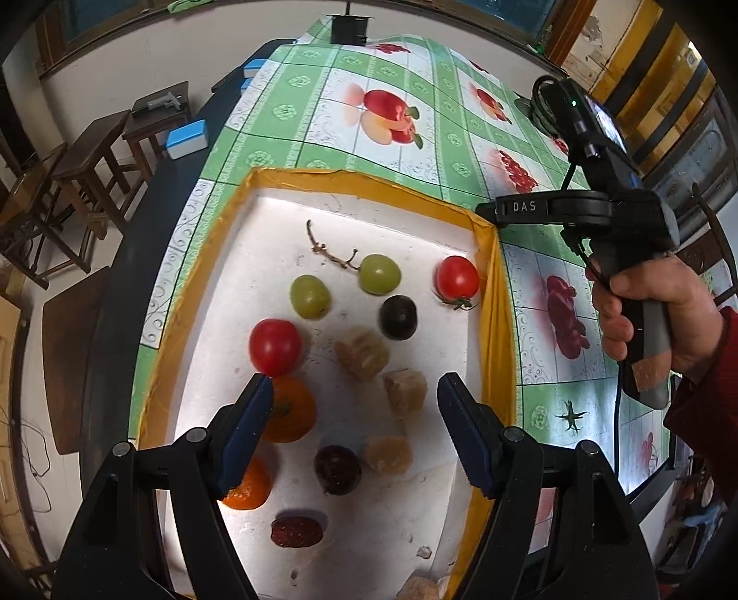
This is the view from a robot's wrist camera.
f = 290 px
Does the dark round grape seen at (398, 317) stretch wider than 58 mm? no
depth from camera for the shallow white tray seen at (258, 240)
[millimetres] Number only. 190
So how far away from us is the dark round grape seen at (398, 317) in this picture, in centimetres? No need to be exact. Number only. 17
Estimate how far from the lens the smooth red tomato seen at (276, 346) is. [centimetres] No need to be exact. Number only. 14
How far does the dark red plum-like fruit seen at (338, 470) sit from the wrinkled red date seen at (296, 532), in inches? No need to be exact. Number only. 2
